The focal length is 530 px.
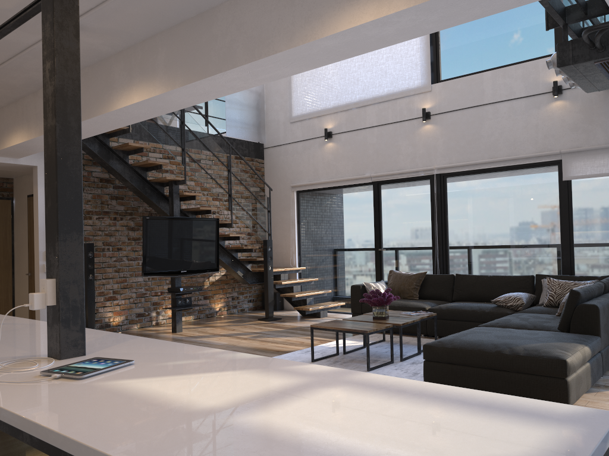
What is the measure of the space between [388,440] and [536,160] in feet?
20.2

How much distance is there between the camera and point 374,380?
59.2 inches

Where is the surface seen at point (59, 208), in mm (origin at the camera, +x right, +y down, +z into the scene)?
(-894, -100, 1927)

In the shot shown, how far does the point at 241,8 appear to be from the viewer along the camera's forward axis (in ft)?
10.7

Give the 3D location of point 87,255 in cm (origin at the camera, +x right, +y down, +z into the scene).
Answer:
(-265, 24, 643)

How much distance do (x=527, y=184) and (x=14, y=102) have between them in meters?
5.94

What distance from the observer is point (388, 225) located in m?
7.89

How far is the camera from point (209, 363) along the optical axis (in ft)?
5.89

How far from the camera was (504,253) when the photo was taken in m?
6.79

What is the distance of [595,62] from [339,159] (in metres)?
4.60

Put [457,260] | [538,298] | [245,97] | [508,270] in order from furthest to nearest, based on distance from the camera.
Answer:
[245,97]
[457,260]
[508,270]
[538,298]

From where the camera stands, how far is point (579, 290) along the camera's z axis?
4.25 meters

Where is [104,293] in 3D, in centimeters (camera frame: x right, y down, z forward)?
(-266, 77, 702)

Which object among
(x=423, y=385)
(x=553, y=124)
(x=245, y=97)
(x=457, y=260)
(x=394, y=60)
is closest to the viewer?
(x=423, y=385)

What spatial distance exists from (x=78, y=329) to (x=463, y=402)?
4.62ft

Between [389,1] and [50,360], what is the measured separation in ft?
7.19

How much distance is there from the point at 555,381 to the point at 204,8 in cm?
328

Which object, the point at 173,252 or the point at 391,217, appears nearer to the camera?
the point at 173,252

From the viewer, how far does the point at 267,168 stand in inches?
369

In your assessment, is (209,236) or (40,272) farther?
(209,236)

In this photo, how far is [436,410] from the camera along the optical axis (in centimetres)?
122

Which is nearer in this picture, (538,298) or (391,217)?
(538,298)

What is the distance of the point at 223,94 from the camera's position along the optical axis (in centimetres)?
385
